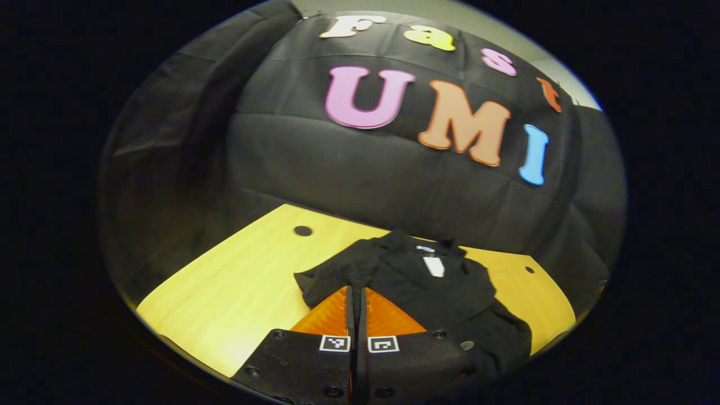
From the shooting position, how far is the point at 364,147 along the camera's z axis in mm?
555

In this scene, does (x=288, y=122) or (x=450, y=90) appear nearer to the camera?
(x=450, y=90)

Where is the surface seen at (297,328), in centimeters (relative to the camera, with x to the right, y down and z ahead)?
(-3.4, 7.6, 6.9)

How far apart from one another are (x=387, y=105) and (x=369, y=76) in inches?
6.30

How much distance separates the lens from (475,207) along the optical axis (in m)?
0.562

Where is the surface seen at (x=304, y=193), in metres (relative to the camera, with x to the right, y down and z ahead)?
(-0.205, -0.044, 0.634)

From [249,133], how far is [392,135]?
0.572m

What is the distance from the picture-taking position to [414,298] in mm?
268

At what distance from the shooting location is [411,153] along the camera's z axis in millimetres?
538

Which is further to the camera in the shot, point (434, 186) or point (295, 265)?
point (434, 186)

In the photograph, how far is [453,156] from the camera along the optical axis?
51.7cm

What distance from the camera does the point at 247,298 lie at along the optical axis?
0.651ft

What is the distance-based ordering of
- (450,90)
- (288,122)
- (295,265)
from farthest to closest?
1. (288,122)
2. (450,90)
3. (295,265)

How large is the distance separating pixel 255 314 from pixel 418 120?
68.0 cm

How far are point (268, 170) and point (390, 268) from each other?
0.589m

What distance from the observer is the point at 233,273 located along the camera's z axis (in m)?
0.234

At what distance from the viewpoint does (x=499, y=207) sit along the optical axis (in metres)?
0.538

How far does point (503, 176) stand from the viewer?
500 millimetres

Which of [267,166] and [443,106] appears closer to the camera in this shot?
[443,106]

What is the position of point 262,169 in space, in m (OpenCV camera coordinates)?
(-0.387, -0.157, 0.624)

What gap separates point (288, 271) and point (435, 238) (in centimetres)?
54.1

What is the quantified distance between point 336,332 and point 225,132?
0.880m

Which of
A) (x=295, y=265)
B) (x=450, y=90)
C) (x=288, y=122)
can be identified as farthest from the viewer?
(x=288, y=122)
